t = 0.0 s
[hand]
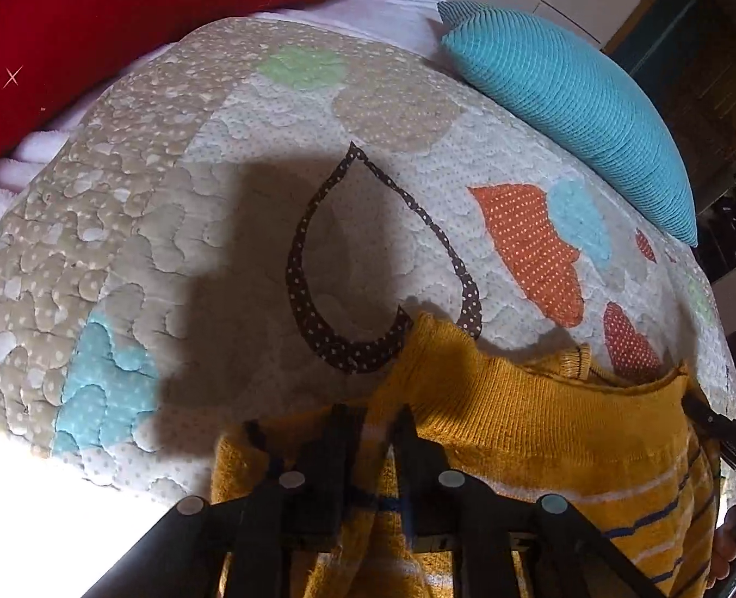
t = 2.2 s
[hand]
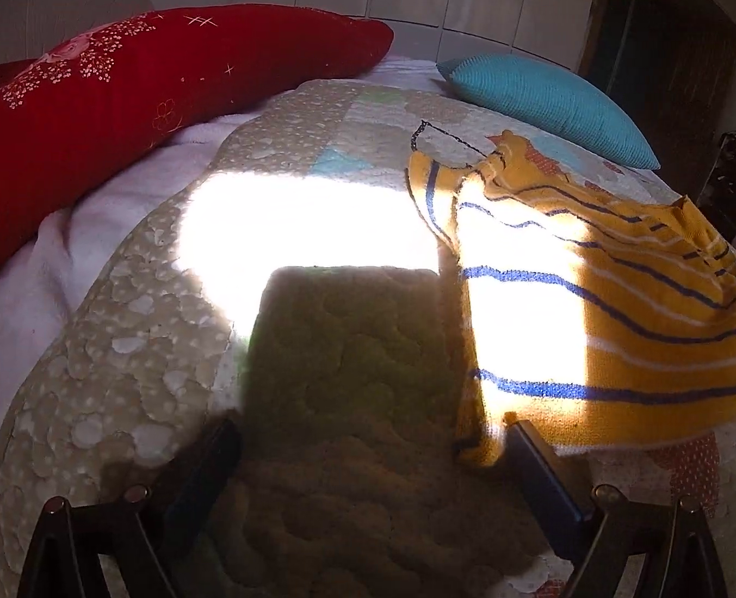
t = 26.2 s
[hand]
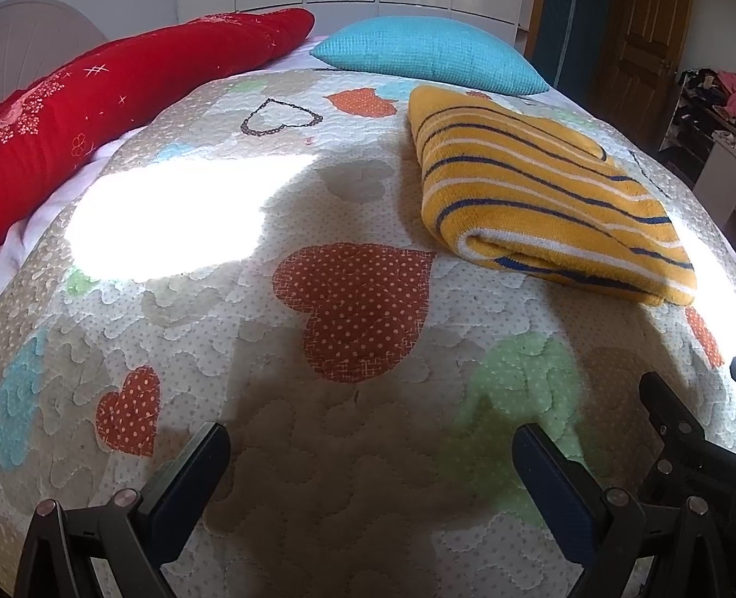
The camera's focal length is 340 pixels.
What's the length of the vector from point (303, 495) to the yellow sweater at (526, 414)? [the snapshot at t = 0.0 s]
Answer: 0.104 m
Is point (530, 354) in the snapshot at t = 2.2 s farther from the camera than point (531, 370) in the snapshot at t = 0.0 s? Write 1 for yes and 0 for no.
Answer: 0
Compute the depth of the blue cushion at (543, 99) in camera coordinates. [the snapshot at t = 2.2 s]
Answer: 0.426 m
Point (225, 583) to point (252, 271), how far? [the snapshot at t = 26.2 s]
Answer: 0.161 m
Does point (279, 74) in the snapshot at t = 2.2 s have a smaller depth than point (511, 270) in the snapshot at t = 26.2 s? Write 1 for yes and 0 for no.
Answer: 0
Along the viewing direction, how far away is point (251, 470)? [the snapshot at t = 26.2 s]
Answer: 0.112 m
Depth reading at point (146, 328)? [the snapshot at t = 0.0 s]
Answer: 0.110 m
